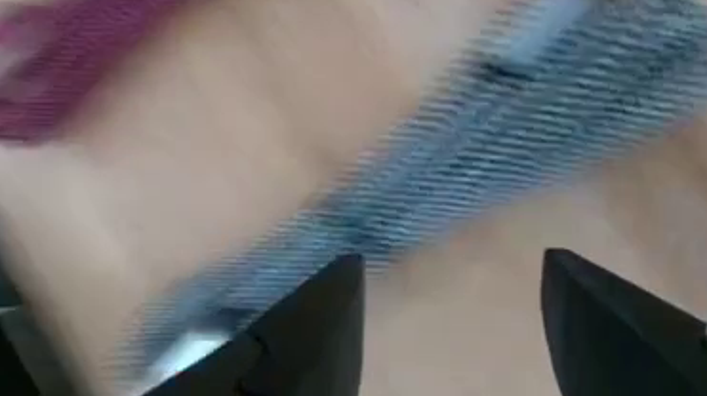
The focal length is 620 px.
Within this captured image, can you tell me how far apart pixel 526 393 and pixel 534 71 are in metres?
0.073

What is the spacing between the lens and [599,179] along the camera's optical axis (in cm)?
12.3

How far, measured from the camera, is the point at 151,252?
0.574 ft

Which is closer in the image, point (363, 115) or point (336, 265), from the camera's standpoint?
point (336, 265)

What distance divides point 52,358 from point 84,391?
0.014 meters

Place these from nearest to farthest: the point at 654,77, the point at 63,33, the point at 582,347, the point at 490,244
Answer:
the point at 582,347 → the point at 654,77 → the point at 490,244 → the point at 63,33

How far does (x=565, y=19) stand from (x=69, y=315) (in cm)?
16.5

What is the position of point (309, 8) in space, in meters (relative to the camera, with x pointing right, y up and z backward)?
(-0.010, 0.044, -0.142)

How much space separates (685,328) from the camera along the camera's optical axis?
0.072 metres

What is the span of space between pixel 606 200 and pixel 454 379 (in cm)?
5.5

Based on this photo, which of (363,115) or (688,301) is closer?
(688,301)

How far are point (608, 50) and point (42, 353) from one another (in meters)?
0.176

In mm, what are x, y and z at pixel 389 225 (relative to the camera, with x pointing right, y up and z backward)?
(8, -6, -132)

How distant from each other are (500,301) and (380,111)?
5.1 cm

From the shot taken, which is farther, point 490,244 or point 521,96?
point 490,244

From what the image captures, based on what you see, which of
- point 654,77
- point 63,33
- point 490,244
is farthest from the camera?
point 63,33

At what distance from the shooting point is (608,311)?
0.078 meters

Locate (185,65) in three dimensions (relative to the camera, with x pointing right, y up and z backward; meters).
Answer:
(-0.043, 0.034, -0.159)

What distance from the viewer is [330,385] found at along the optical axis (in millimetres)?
76

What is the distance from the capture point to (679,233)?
0.119 meters

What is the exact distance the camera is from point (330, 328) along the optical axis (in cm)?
7.5

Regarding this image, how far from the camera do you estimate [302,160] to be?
15.0 centimetres

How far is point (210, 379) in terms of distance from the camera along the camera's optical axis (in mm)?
63
